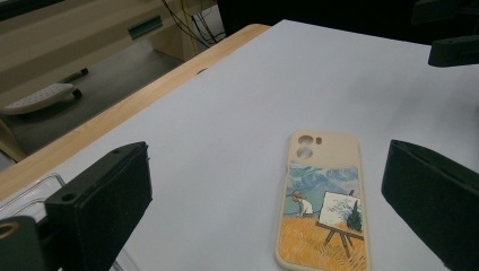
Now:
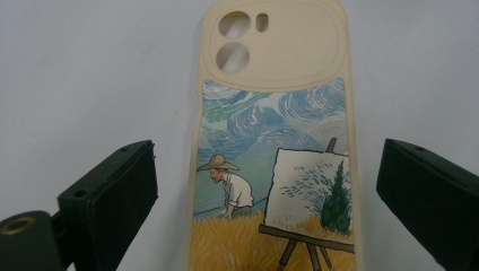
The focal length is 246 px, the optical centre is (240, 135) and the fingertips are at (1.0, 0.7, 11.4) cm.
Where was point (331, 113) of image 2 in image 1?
[351, 180]
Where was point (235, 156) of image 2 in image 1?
[305, 192]
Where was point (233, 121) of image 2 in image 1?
[304, 178]
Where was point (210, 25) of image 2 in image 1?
[294, 139]
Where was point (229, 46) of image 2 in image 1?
[302, 148]
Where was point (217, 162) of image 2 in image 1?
[296, 193]
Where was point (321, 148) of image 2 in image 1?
[346, 193]
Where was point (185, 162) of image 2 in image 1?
[279, 193]
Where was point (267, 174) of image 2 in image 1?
[320, 201]
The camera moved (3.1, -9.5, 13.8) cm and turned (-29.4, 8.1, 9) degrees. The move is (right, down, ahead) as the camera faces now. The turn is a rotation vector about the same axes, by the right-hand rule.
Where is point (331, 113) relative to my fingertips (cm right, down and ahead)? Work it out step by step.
Same point in image 1: (351, 180)
Lens distortion: small
Without the rotation = (351, 180) rotated by (29.4, -8.1, -9) degrees = (311, 36)
Shift in y = 36 - 113 = -77 px
Pixels from centre = 36 - 135 = -99 px
Depth = (focal length × move down - pixels from centre × move ahead) / shift = (246 × (-9.5) - (-99) × 13.8) / (-77) = (-2337 - (-1366.2)) / (-77) = -970.8 / (-77) = 12.6 cm
Right of the camera = (x - centre x) × depth / focal length = (331 - 240) × 12.6 / 246 = 4.7 cm
Down from the camera = (y - centre y) × depth / focal length = (113 - 135) × 12.6 / 246 = -1.1 cm
From the fingertips = (right, down, depth) - fingertips = (4.7, -1.1, 12.6) - (1.0, 0.7, 11.4) = (3.7, -1.8, 1.2) cm
Is that point where the fingertips would close? no
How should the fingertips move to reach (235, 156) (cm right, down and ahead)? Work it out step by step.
Same point in image 1: (305, 192)
Lens distortion: small
Without the rotation = (305, 192) rotated by (29.4, -8.1, -9) degrees = (267, 55)
Shift in y = 55 - 156 = -101 px
Pixels from centre = 55 - 135 = -80 px
Depth = (focal length × move down - pixels from centre × move ahead) / shift = (246 × (-9.5) - (-80) × 13.8) / (-101) = (-2337 - (-1104)) / (-101) = -1233 / (-101) = 12.2 cm
Right of the camera = (x - centre x) × depth / focal length = (235 - 240) × 12.2 / 246 = -0.2 cm
Down from the camera = (y - centre y) × depth / focal length = (156 - 135) × 12.2 / 246 = 1.0 cm
From the fingertips = (right, down, depth) - fingertips = (-0.2, 1.0, 12.2) - (1.0, 0.7, 11.4) = (-1.2, 0.3, 0.8) cm
Is that point where the fingertips would close? maybe
